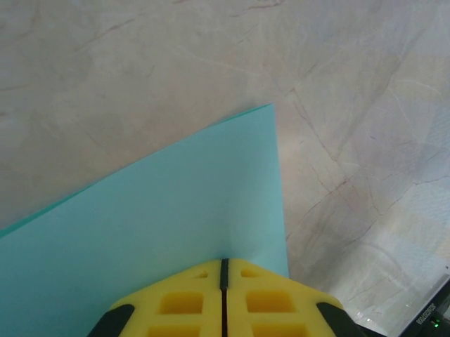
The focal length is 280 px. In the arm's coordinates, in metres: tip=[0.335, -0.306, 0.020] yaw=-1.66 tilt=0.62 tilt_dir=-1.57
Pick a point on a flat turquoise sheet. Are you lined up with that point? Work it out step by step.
Flat turquoise sheet: pixel (161, 210)
Spot straight below the gripper: (221, 272)
Gap right in the image ≈ -0.019 m
Gap up in the image ≈ 0.032 m
Image right, in the arm's axes = (cos(yaw), sin(yaw)) = (cos(-1.66), sin(-1.66)) = (-0.089, -0.996)
Image up, in the arm's axes = (-sin(yaw), cos(yaw)) = (0.996, -0.089)
Move = gap right × image right + gap up × image up = -0.019 × (-0.089, -0.996) + 0.032 × (0.996, -0.089) = (0.034, 0.016) m
New position = tip + move = (0.335, -0.306) + (0.034, 0.016) = (0.369, -0.290) m
Distance to move = √(0.034² + 0.016²) = 0.038 m
Lined up (within 0.02 m)? 0.038 ≥ 0.02, so no
